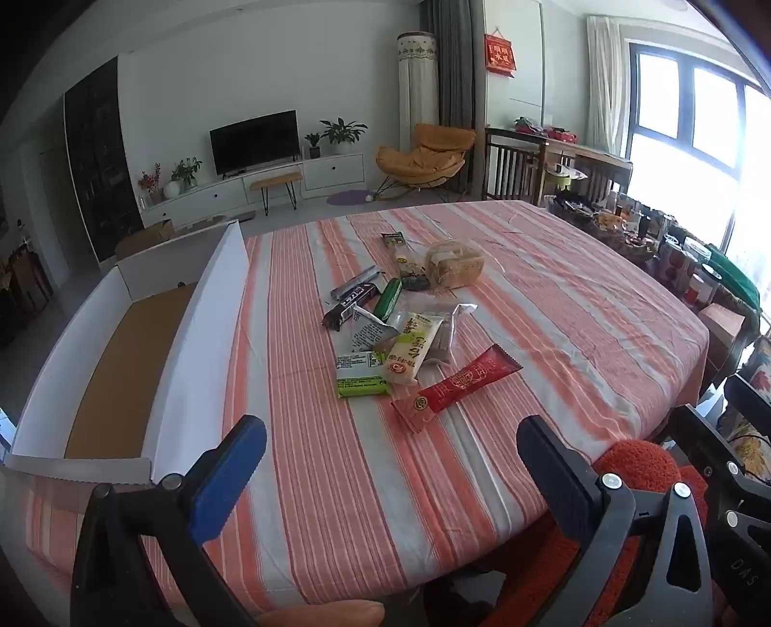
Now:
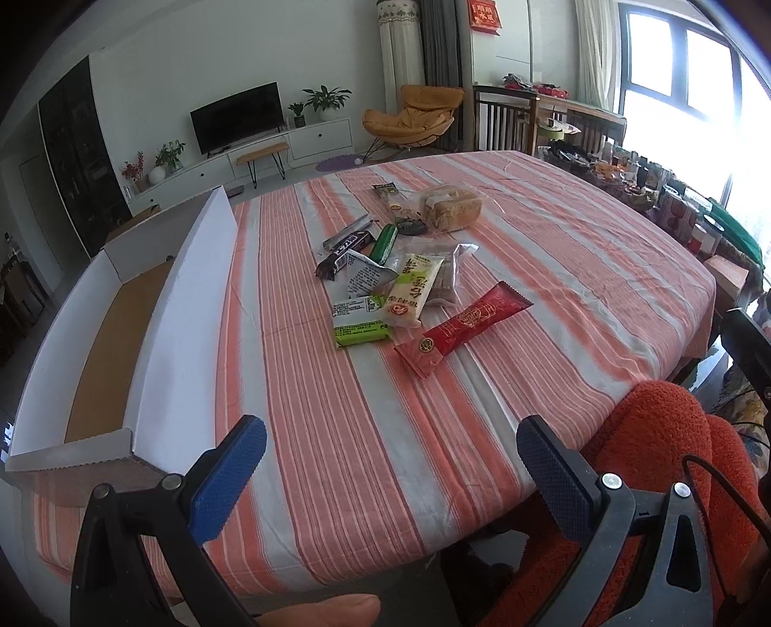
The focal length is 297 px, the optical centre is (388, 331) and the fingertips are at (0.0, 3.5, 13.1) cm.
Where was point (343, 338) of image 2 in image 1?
[345, 389]
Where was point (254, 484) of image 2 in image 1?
[255, 513]
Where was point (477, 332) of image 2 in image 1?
[468, 392]
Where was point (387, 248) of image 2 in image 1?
[391, 303]
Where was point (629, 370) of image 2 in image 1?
[609, 429]
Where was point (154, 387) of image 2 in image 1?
[171, 421]
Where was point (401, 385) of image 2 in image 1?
[395, 438]
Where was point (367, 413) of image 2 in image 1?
[363, 461]
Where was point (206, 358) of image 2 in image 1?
[215, 394]
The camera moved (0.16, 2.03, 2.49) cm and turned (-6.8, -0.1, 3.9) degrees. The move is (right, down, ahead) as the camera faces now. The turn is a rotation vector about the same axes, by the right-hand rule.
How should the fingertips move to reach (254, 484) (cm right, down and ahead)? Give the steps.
Same point in image 1: (255, 513)
Lens distortion: too large to triangulate
Estimated depth ≈ 19.3 cm
Right of the camera ≈ -10.6 cm
Down from the camera ≈ 12.0 cm
From the fingertips = (right, down, depth) − fingertips = (-10.6, 12.0, 19.3) − (0.0, 3.5, 13.1) = (-10.6, 8.5, 6.2) cm
Is that point where the fingertips would close? no
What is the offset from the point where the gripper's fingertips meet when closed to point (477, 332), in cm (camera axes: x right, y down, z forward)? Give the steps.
Same point in image 1: (468, 392)
Lens distortion: too large to triangulate
Estimated depth ≈ 25.5 cm
Right of the camera ≈ 7.8 cm
Down from the camera ≈ 0.1 cm
From the fingertips = (right, down, depth) − fingertips = (7.8, 0.1, 25.5) − (0.0, 3.5, 13.1) = (7.8, -3.4, 12.4) cm
Is that point where the fingertips would close? no
